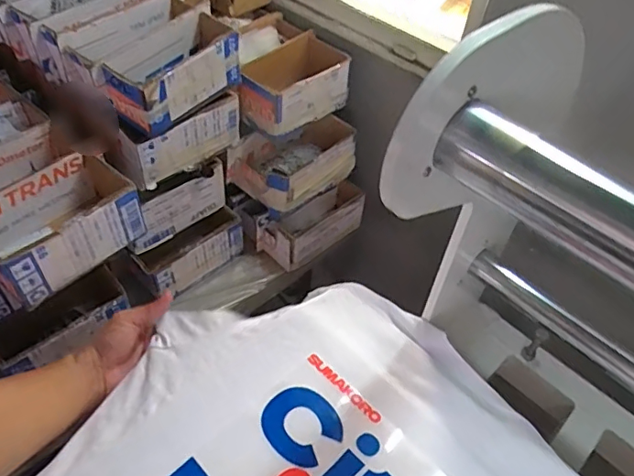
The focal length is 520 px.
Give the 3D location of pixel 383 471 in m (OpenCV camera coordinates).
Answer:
(0.060, 0.211, 0.471)

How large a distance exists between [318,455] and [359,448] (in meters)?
0.039

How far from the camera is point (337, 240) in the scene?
0.820m

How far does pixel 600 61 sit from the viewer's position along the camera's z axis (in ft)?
1.830

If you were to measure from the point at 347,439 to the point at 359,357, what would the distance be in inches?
3.56

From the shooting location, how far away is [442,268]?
0.531 m

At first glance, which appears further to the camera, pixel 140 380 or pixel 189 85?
pixel 189 85

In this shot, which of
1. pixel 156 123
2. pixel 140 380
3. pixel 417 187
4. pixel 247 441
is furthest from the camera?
pixel 156 123

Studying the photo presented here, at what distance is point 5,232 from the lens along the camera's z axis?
566mm

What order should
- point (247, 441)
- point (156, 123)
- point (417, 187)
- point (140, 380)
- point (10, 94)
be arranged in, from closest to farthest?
point (417, 187) < point (247, 441) < point (140, 380) < point (156, 123) < point (10, 94)

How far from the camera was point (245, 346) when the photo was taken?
1.807 feet

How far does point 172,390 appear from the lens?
1.695ft

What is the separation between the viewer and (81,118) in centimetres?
61.3

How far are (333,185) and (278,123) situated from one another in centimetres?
14.2

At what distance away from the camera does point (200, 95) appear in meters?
0.622

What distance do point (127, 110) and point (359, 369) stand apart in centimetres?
39.4

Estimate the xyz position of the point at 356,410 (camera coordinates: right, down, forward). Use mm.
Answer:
(39, 168, 508)

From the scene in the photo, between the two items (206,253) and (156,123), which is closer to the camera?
(156,123)

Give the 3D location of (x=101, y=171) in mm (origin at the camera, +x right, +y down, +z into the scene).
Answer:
(-256, -79, 618)

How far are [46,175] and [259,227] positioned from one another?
0.292 meters

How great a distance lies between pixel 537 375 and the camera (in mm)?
667

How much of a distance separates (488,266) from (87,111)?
49.9 centimetres

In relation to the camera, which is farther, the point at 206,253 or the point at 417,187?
the point at 206,253
